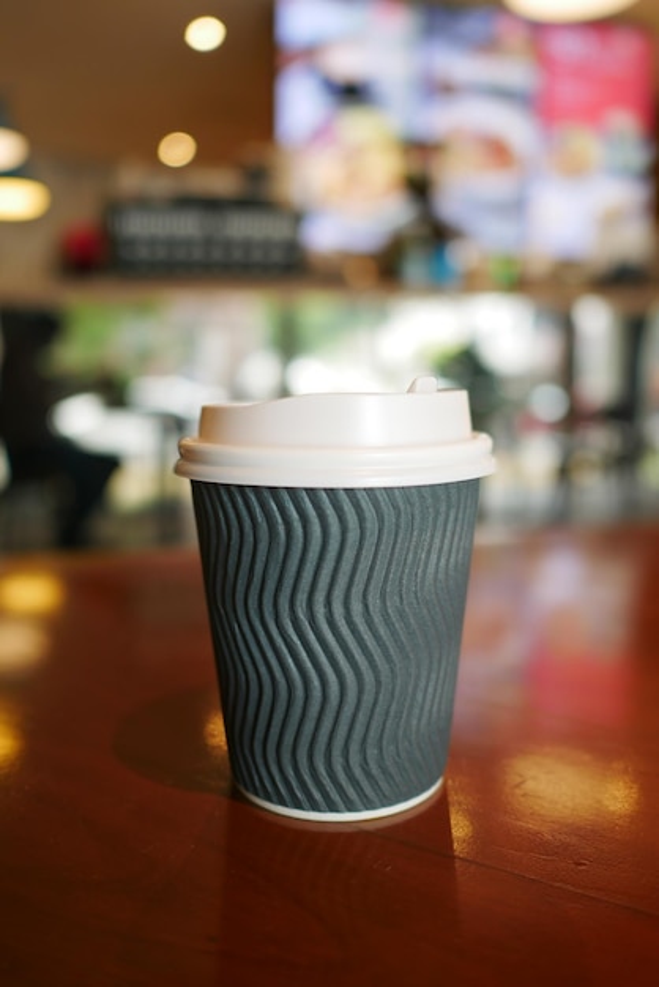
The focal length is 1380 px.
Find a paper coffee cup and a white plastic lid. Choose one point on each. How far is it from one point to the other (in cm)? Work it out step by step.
Paper coffee cup: at (336, 590), depth ≈ 36.8 cm
White plastic lid: at (339, 440), depth ≈ 36.1 cm
Gap across the image ≈ 4.0 cm
Depth gap = 36.8 - 36.1 = 0.7 cm
Total distance = √(gap across the image² + depth gap²) = √(4.0² + 0.7²) = 4.1 cm
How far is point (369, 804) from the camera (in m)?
0.378
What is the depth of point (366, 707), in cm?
37.7
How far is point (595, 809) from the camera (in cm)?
38.2
